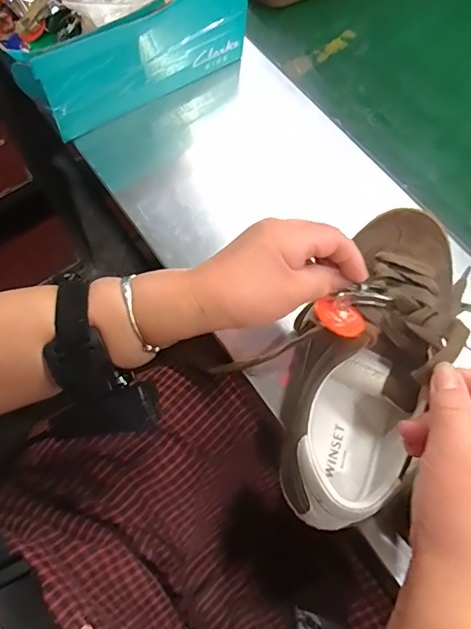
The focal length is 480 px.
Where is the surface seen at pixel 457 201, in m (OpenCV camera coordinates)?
(0.230, -0.119, 0.505)

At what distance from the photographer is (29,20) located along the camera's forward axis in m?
0.448

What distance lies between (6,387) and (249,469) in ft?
0.859

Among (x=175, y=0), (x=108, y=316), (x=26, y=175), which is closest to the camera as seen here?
(x=108, y=316)

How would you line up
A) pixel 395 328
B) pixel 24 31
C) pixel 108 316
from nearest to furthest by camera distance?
pixel 108 316 < pixel 395 328 < pixel 24 31

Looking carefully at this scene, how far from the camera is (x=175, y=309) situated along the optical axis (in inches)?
11.60

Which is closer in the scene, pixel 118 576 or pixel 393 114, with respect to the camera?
pixel 118 576

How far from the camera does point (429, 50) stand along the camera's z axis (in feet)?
1.947

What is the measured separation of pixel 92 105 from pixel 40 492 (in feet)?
1.137

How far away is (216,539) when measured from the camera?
0.496m

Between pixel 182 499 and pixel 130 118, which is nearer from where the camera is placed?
pixel 182 499

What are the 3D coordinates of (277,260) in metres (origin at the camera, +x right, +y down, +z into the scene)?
(0.025, -0.033, 0.292)

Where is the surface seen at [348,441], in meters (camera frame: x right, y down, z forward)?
(0.081, 0.090, 0.369)

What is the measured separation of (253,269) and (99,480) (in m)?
0.235

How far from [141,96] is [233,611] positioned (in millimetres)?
493

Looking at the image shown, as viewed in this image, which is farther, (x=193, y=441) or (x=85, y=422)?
(x=193, y=441)

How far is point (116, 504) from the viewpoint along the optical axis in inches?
15.95

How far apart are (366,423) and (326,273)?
0.123m

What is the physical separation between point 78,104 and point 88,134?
0.152ft

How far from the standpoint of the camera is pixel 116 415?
0.326m

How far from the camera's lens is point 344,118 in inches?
20.86

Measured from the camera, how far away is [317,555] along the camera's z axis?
1.644 feet

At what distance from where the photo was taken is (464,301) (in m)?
0.433
